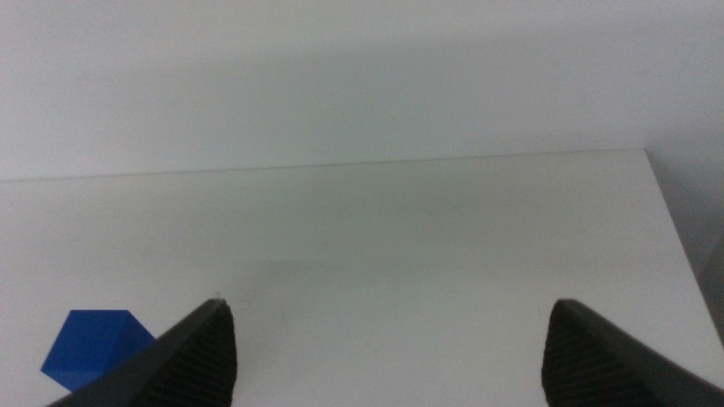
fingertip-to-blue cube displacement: left: 201 millimeters, down: 159 millimeters, forward: 213 millimeters
